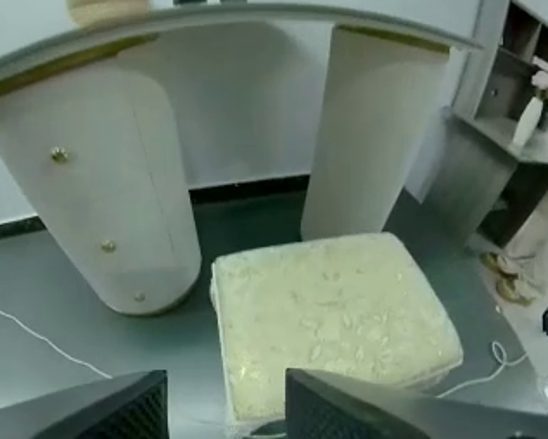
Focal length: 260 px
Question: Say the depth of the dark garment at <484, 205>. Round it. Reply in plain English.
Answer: There isn't a dark garment in this view.

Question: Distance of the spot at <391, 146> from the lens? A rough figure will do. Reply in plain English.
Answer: The spot at <391, 146> sits 611 mm from the camera.

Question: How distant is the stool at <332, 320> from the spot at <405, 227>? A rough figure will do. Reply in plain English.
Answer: A string stretched from the spot at <405, 227> to the stool at <332, 320> would measure 874 mm.

